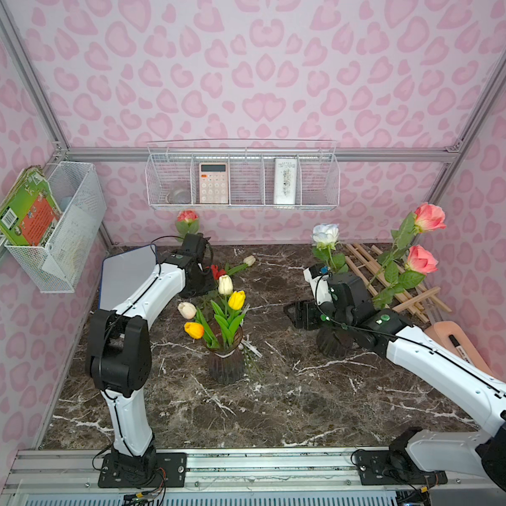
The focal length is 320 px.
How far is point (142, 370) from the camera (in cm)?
52.7
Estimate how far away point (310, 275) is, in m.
0.734
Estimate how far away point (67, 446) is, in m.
0.791
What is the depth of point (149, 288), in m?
0.595
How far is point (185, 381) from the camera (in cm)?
89.3
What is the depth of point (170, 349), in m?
0.954
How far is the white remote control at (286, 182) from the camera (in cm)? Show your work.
Real size ≈ 13.5 cm
Edges: (286, 158), (286, 205)
Size in pixels = 205 - 158 = 47 px
Depth = focal length * real size / size in pixels = 320 * 13.5 / 47 = 91.9 cm
